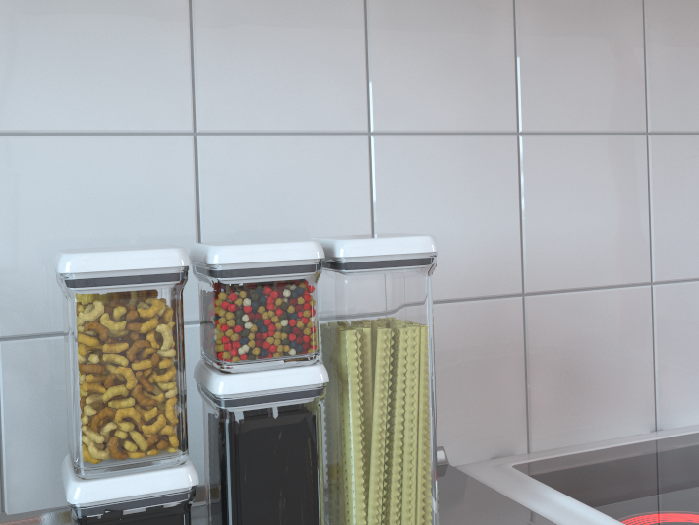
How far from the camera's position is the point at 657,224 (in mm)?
1073

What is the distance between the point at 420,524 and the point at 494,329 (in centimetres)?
31

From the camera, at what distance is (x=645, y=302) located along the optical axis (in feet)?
3.51

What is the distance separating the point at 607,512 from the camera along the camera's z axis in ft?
2.63

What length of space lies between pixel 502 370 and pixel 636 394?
196mm

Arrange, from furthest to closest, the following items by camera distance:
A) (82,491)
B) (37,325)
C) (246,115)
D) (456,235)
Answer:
(456,235) → (246,115) → (37,325) → (82,491)

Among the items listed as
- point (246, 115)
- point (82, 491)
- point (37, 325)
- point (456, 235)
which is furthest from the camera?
point (456, 235)

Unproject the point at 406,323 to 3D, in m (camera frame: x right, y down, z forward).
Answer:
(0.05, 0.05, 0.72)

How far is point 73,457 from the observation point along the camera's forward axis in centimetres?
64

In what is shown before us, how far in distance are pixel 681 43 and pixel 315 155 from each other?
0.51 meters

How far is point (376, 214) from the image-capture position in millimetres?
933

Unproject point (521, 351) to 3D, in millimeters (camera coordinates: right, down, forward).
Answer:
(199, 102, 1008)

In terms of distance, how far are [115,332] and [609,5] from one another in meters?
0.72

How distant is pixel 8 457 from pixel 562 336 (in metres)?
0.61

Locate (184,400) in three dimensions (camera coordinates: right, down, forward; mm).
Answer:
(-123, 102, 659)

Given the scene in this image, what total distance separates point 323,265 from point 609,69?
51 cm

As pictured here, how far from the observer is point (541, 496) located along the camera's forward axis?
861 millimetres

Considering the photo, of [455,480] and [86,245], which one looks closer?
[86,245]

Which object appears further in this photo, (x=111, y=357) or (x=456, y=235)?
(x=456, y=235)

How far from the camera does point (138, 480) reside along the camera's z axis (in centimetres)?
64

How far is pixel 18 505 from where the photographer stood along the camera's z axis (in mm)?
817

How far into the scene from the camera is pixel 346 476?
0.72 meters

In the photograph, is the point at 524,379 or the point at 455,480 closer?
the point at 455,480
